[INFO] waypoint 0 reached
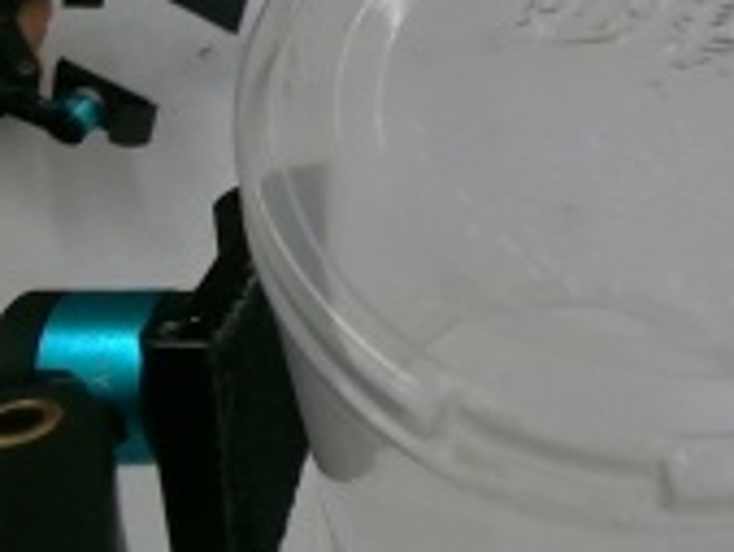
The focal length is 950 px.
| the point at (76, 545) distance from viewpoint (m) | 0.061 |
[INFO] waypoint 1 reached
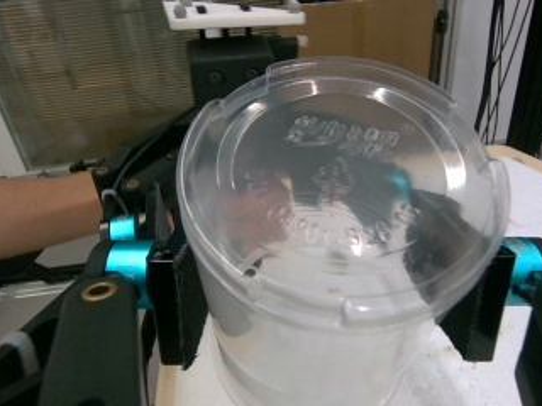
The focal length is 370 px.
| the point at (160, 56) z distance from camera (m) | 1.844 |
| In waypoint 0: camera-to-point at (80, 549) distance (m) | 0.060 |
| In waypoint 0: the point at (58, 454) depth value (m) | 0.068 |
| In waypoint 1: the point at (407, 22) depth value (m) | 1.714 |
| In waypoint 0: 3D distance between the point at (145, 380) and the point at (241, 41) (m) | 0.431 |
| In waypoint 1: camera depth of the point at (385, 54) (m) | 1.764 |
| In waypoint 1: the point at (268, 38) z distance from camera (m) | 0.186 |
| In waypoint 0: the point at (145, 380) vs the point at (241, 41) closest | point at (145, 380) |
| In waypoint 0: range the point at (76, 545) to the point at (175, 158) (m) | 0.392 |
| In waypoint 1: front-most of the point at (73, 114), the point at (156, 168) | point at (156, 168) |
